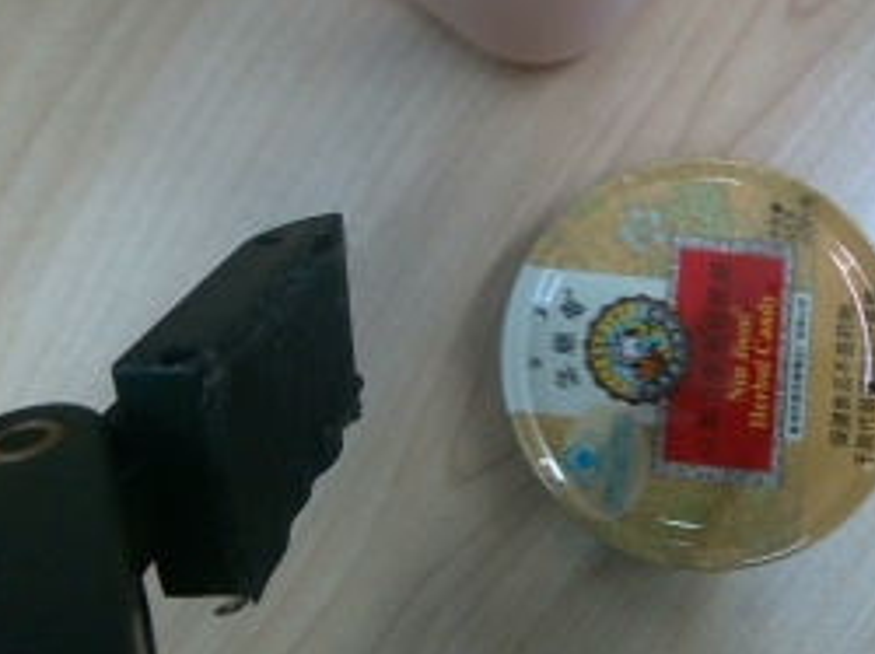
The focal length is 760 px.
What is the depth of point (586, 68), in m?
0.161
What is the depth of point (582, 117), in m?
0.159
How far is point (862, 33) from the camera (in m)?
0.159
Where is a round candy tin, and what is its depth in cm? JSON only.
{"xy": [705, 361], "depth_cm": 12.9}
